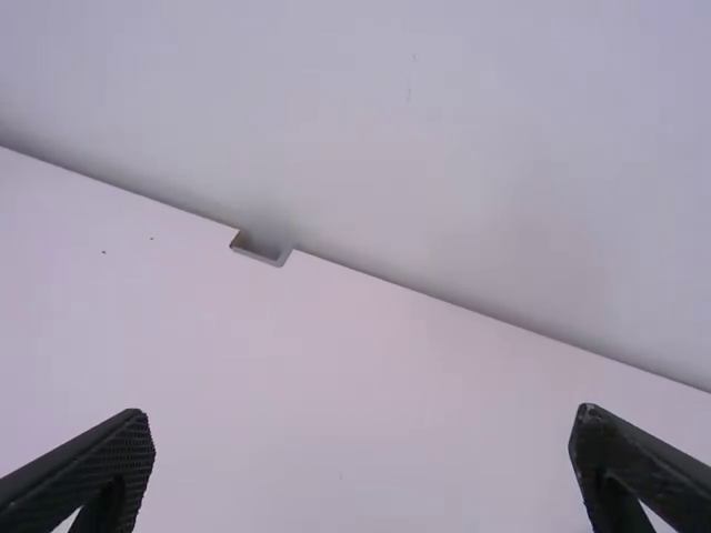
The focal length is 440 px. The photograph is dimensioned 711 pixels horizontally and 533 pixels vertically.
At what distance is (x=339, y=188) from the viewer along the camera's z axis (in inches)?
17.01

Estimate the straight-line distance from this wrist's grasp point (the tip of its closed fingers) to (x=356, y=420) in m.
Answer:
0.295

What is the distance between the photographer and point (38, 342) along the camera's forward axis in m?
0.377

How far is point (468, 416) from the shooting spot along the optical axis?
1.285 ft

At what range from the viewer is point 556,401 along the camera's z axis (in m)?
0.415

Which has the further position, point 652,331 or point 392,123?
point 652,331

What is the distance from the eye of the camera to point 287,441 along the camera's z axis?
1.166 feet

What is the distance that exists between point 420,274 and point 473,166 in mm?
152

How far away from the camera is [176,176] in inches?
19.59

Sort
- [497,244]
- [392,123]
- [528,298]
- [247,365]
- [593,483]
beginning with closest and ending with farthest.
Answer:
[593,483] < [392,123] < [247,365] < [497,244] < [528,298]

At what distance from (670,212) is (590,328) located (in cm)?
16.0

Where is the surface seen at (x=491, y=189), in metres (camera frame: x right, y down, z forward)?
(0.116, -0.071, 0.376)

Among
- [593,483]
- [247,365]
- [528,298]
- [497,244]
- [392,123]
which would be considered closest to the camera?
[593,483]

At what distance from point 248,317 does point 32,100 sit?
35.4cm

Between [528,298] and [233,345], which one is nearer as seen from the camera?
[233,345]

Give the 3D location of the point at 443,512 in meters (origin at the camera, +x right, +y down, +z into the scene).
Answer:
(0.068, 0.188, 0.338)

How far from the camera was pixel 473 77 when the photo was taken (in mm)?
313

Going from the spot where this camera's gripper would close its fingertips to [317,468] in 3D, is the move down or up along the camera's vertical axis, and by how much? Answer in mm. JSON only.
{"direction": "down", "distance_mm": 122}

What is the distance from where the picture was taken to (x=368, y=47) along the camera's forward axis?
0.323 metres

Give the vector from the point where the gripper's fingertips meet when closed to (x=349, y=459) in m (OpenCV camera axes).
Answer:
(-0.007, 0.118, 0.259)

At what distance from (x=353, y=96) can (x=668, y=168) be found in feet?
0.798

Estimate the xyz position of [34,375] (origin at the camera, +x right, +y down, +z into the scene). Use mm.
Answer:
(-268, 87, 359)

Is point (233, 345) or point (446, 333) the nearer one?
point (233, 345)

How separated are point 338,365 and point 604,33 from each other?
32.2 cm

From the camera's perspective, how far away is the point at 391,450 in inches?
14.29

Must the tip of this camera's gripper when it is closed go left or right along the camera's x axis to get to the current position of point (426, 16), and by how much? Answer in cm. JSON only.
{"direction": "right", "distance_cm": 4.6}

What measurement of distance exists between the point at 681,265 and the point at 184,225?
19.22 inches
